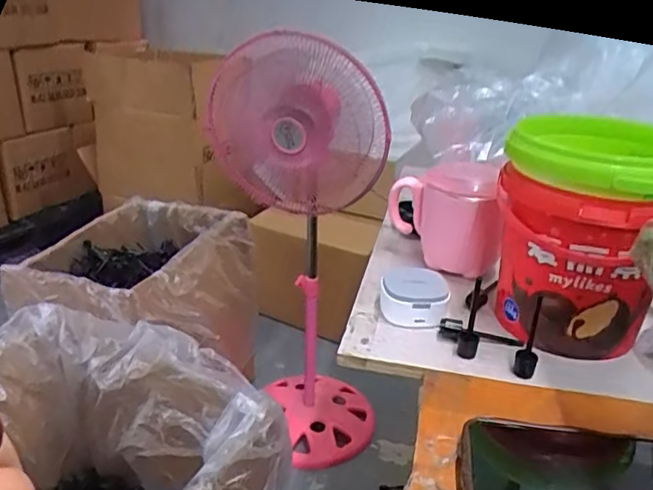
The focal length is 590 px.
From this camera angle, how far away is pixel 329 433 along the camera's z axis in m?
1.31

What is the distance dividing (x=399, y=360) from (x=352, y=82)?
2.224ft

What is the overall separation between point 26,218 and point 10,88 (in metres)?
0.48

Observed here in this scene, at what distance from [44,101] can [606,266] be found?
7.740 ft

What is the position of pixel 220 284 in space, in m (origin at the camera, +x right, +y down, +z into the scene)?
(-0.228, 0.086, 1.274)

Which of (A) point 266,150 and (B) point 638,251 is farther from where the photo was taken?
(A) point 266,150

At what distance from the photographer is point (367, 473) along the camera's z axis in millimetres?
1266

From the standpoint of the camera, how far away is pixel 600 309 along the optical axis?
41.0cm

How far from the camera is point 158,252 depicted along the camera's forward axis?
1445 mm

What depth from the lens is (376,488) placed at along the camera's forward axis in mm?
1224

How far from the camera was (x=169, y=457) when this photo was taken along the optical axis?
78.1 cm

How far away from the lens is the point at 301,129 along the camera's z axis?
100.6 cm

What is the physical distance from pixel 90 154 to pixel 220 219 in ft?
2.97

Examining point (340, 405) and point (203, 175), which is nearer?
point (340, 405)

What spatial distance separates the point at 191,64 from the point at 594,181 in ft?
5.01

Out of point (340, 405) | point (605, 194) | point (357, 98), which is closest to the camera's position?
point (605, 194)

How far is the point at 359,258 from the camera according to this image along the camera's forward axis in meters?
1.43

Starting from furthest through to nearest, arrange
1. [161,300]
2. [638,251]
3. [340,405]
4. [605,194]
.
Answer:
[340,405] → [161,300] → [605,194] → [638,251]

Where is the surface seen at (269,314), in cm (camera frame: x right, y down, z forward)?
(-17.3, 21.2, 180.1)

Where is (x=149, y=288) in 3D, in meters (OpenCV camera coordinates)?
(-0.335, 0.082, 1.117)

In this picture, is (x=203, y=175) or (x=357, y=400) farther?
(x=203, y=175)

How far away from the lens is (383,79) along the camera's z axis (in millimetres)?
1386

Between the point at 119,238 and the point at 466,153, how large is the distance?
1.06 meters
